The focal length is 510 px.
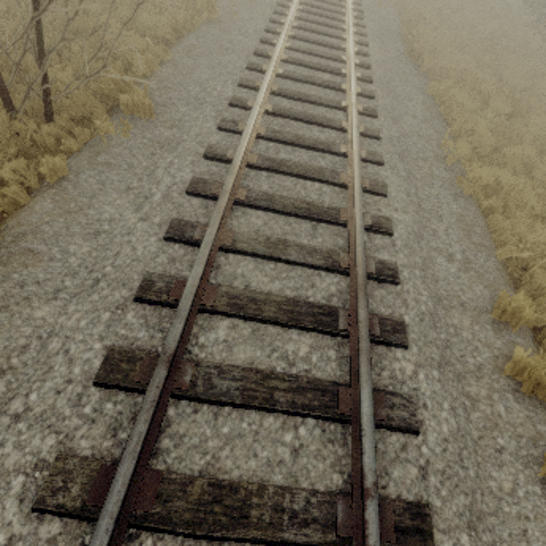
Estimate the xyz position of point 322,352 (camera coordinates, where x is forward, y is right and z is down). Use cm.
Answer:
(440, 45, 71)

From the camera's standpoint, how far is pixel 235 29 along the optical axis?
12.9m

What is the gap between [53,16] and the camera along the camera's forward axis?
38.5 ft

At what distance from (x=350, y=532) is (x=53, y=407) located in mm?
2222

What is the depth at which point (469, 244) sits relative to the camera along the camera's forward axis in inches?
263

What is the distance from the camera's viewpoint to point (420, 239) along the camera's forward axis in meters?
6.40

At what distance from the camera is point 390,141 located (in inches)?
342

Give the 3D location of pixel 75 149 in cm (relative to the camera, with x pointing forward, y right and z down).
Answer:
(711, -248, -151)

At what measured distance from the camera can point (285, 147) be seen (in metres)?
7.74

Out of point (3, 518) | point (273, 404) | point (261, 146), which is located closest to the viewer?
point (3, 518)

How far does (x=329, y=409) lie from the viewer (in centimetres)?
382

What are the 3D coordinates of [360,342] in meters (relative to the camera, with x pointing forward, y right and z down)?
(4.23, 0.76, 0.61)

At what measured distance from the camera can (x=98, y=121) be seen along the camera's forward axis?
7.44 meters

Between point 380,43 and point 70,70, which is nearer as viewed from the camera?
point 70,70

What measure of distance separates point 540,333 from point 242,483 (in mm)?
4686

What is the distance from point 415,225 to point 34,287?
4464 millimetres

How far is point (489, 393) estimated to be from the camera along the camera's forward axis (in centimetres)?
447

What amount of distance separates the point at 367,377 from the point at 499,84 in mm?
13025

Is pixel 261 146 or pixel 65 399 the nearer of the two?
pixel 65 399

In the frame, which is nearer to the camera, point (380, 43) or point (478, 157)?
point (478, 157)

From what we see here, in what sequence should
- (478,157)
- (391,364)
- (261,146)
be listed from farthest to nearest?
1. (478,157)
2. (261,146)
3. (391,364)

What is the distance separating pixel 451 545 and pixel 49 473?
263cm

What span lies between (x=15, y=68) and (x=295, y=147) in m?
3.65
